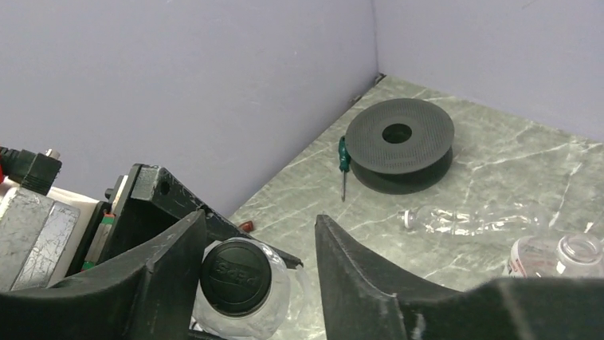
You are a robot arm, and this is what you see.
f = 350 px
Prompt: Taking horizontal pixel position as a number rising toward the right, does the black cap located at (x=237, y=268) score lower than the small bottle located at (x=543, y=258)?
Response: Yes

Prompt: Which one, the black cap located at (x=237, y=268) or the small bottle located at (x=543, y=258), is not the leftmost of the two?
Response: The small bottle

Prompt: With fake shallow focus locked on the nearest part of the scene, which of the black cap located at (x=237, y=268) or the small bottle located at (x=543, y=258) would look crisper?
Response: The black cap

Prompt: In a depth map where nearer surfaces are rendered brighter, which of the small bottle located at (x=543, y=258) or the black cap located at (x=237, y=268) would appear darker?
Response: The small bottle

